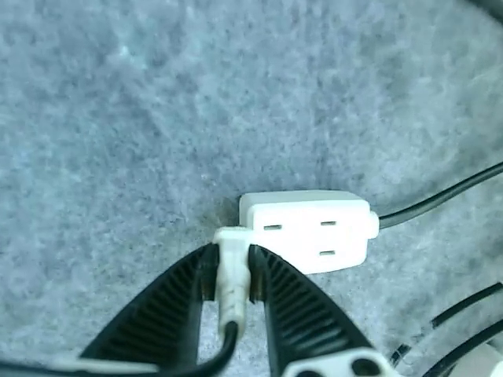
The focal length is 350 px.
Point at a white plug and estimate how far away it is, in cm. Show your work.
Pixel: (318, 229)
Endpoints: (307, 191), (311, 272)
Apparent size = sqrt((311 - 307)^2 + (272 - 191)^2) = 81 px
True size ≈ 3.3 cm
Distance = focal length * true size / apparent size = 350 * 3.3 / 81 = 14.3 cm
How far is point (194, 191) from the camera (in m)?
0.141
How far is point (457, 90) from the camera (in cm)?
15.4
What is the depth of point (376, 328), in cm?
17.3
